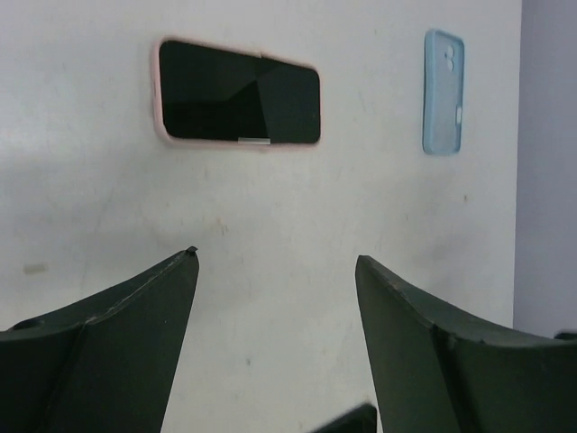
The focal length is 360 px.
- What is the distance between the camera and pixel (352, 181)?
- roughly 14.8 inches
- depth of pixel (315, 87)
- roughly 12.7 inches
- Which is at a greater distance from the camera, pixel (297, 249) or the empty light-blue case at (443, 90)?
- the empty light-blue case at (443, 90)
